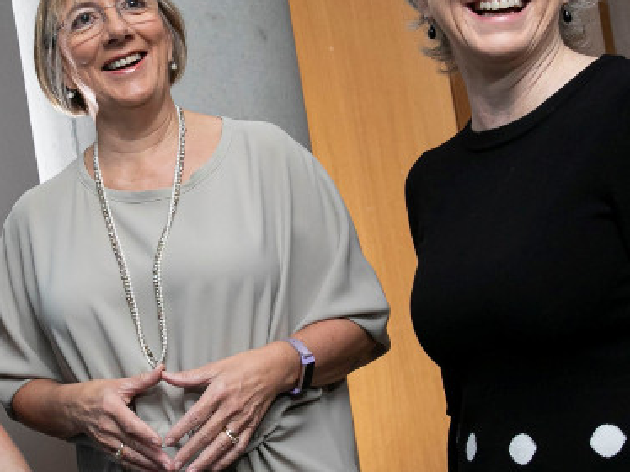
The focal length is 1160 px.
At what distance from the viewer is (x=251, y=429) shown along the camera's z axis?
1771mm

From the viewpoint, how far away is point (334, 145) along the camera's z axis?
12.0 ft

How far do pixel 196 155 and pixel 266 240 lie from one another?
20cm

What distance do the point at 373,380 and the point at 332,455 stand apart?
5.71ft

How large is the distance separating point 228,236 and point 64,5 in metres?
0.49

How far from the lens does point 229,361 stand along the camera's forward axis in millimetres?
1772

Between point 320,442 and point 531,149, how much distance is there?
2.23 ft

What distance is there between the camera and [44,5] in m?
1.99

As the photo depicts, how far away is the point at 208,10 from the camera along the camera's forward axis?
3.08 metres

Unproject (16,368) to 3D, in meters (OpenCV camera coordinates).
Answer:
(-0.52, 0.23, 1.99)

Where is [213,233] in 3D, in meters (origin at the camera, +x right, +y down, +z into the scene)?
(-0.16, 0.00, 1.86)

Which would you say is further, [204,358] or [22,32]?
[22,32]

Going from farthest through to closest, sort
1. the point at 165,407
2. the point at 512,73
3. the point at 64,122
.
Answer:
the point at 64,122
the point at 165,407
the point at 512,73

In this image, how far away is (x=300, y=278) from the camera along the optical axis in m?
1.94

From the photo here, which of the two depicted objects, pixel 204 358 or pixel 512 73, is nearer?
pixel 512 73

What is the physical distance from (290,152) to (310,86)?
5.56ft

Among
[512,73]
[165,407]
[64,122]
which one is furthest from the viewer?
[64,122]

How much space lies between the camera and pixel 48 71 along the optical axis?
204 cm

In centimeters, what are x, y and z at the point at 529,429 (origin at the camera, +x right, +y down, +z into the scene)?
(25, 23, 141)

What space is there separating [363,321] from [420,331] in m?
0.38

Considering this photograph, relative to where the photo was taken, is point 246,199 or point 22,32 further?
point 22,32

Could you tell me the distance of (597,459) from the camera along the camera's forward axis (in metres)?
1.35

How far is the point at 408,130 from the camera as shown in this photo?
140 inches
